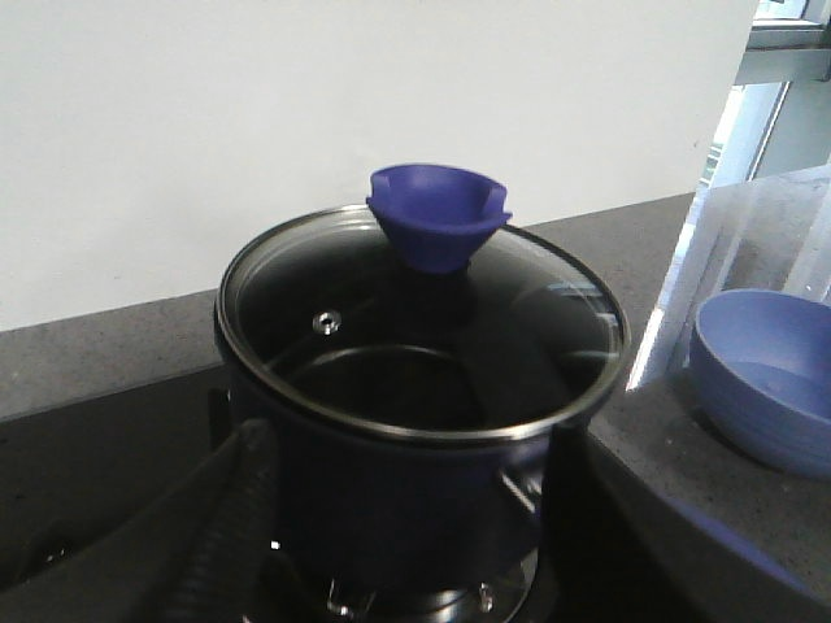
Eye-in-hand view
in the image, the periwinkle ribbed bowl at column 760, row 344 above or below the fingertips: above
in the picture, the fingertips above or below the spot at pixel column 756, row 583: above
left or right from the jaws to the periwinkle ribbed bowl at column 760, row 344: right
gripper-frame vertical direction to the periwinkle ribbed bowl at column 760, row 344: down
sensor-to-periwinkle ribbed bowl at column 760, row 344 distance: 46.6 cm
